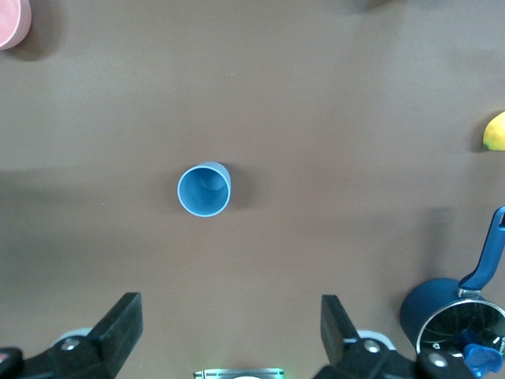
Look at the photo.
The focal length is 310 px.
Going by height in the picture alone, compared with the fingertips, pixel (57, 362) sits lower.
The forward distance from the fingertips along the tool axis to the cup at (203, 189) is 15.1 in.
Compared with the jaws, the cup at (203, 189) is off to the left.
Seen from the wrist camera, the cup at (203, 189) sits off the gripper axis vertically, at 0.7 in up.
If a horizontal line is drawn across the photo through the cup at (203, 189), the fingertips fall below it.
